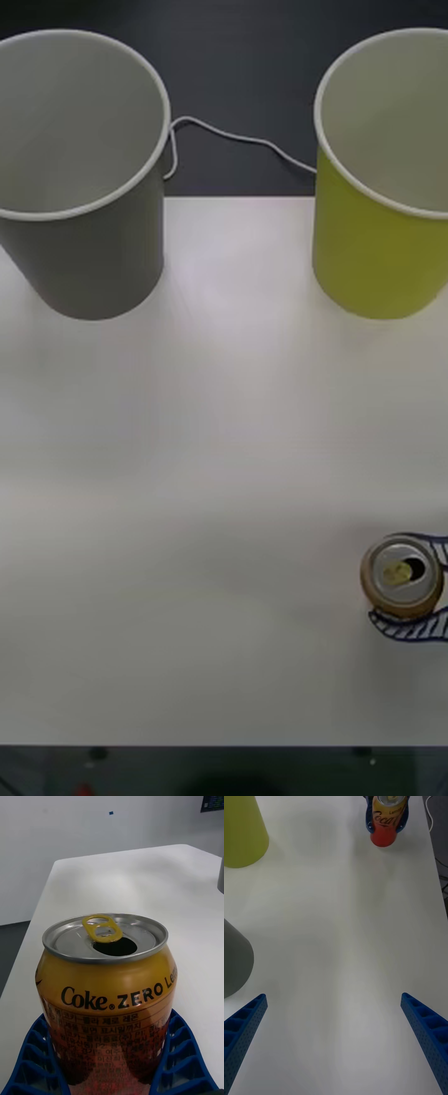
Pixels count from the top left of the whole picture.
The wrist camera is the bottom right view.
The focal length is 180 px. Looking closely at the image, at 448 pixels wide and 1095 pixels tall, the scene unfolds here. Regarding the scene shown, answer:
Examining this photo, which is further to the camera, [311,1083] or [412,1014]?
[311,1083]

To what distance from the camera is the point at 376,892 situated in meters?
0.430

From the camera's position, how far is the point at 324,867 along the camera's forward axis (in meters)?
0.462

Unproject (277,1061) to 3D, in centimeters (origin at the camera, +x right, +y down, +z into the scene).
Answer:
(-10.8, 21.7, 34.3)

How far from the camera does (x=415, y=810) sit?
0.491 meters

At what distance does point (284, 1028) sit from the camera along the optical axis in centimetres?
36.0

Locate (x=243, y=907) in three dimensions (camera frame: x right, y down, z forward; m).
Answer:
(-0.224, -0.095, 0.446)

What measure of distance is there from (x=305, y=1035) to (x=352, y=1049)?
93 millimetres

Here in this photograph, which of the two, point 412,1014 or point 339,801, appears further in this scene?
point 339,801

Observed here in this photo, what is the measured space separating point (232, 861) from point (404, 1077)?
599 millimetres

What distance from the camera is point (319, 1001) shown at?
369 millimetres

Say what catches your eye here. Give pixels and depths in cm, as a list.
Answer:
- can [385,825]: 38.8 cm
- gray bin [233,964]: 32.6 cm
- green bin [241,836]: 39.6 cm

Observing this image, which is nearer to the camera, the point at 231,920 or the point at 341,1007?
the point at 341,1007

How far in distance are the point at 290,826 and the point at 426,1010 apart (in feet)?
1.860

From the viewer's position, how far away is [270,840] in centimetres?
50.0

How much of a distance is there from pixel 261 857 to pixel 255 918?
0.178 m

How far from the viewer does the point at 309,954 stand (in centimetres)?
39.8

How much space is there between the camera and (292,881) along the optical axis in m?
0.457
